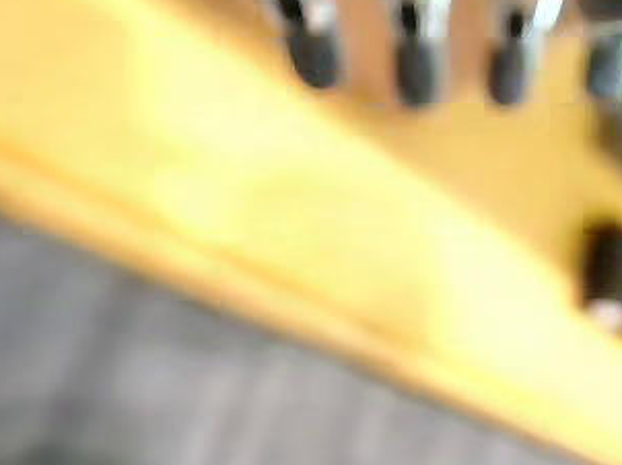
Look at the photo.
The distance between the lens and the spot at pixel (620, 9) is 5.8 cm.
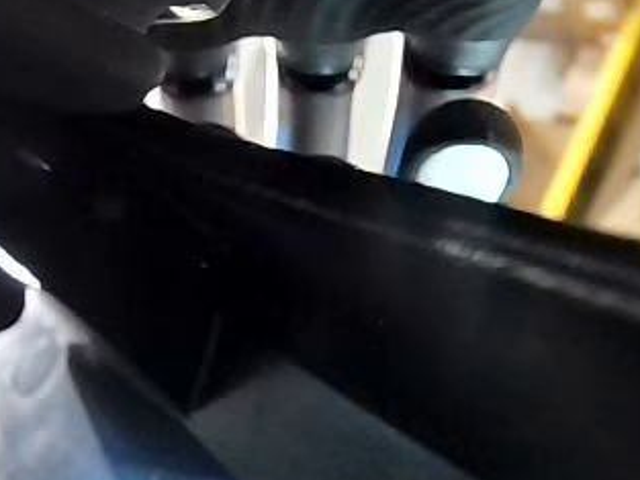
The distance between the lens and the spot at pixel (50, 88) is 6.2 cm.
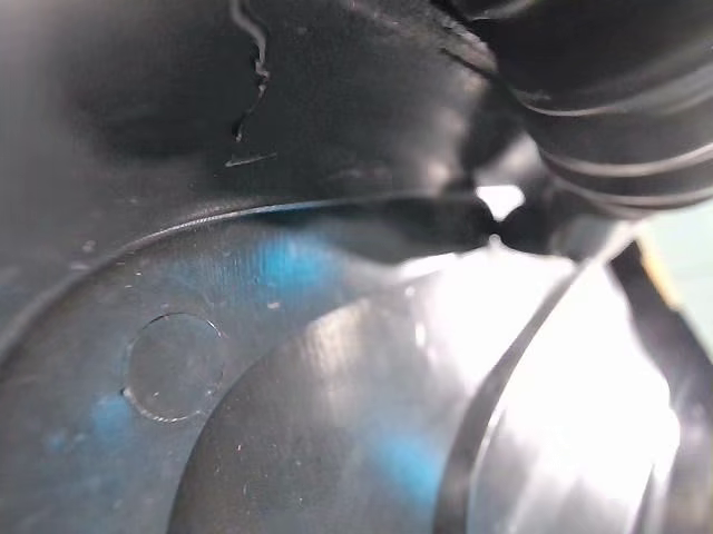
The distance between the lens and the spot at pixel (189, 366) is 8.1 cm.
